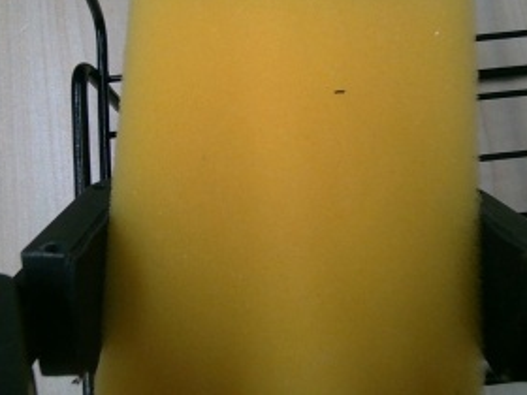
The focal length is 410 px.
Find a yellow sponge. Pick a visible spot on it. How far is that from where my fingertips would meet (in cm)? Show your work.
Where the fingertips would meet: at (270, 192), depth ≈ 11.2 cm
Yellow sponge: at (292, 177), depth ≈ 7.6 cm
Ahead = object depth - fingertip depth = 7.6 - 11.2 = -3.6 cm
Right of the fingertips ≈ 0.1 cm
Down from the fingertips ≈ -0.5 cm
Total distance = √(ahead² + right² + down²) = √((-3.6)² + 0.1² + (-0.5)²) = 3.6 cm
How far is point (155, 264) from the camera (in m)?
0.072
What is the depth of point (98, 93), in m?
0.112
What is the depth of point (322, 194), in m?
0.076
